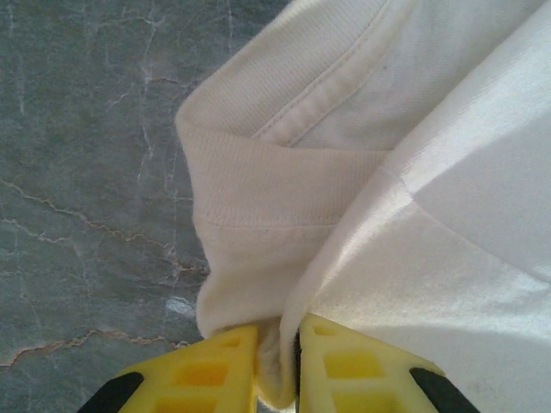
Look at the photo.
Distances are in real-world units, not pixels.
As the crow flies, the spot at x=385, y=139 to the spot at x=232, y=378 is 7.2 cm.
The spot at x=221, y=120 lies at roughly 9.7 cm from the camera.
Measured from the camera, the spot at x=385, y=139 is 9.6 cm away.
